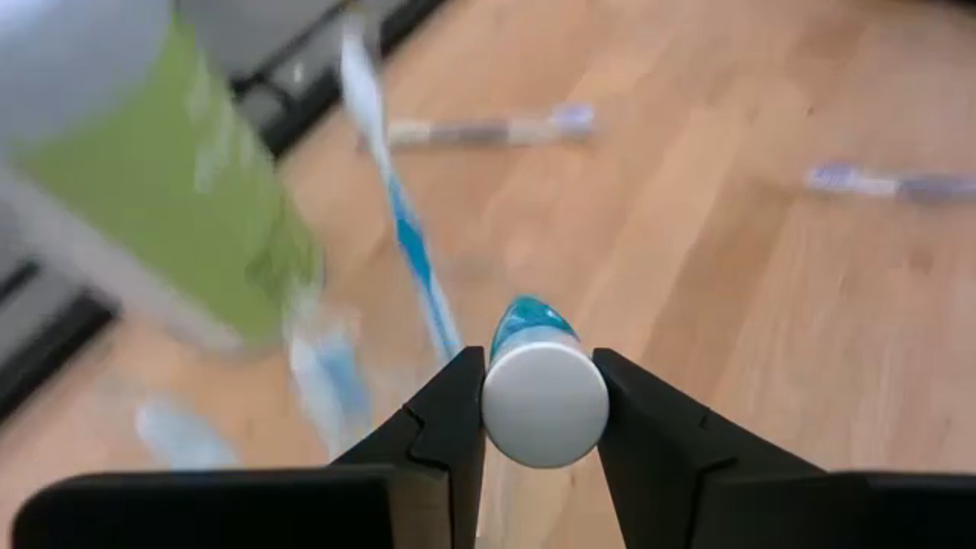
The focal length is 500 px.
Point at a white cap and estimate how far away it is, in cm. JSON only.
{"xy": [543, 394], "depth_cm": 8.6}
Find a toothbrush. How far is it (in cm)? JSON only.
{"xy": [357, 77], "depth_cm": 20.0}
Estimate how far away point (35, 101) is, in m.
0.143
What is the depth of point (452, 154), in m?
0.379
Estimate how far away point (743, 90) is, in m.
0.402
